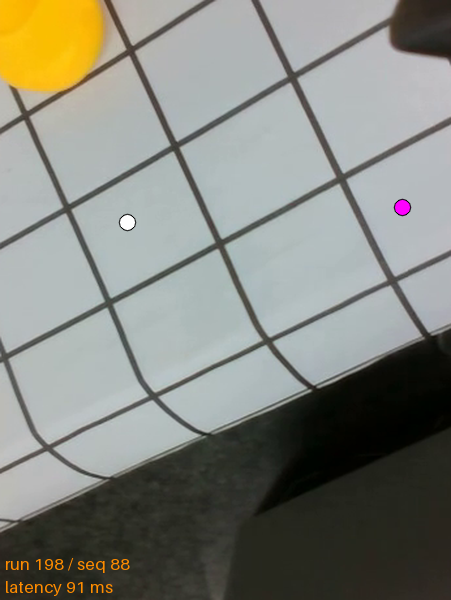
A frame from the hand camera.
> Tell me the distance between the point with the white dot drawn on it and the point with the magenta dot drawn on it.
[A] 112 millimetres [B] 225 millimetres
[A] 112 millimetres
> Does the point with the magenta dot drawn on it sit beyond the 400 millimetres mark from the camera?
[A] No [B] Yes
[A] No
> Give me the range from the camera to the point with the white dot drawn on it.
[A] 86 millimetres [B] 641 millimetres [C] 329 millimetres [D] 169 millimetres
[C] 329 millimetres
